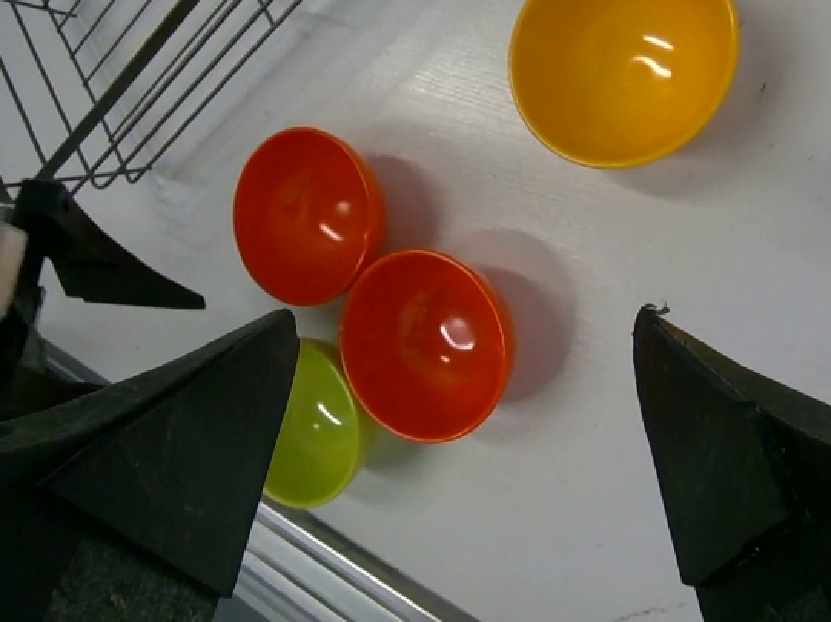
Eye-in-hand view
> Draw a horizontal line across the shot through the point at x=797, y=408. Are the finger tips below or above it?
above
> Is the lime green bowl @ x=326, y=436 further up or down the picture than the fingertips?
down
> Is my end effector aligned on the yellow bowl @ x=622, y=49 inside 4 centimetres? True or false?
false
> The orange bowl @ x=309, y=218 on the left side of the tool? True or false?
true
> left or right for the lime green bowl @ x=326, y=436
left
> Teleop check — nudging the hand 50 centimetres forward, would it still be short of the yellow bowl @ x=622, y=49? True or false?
false
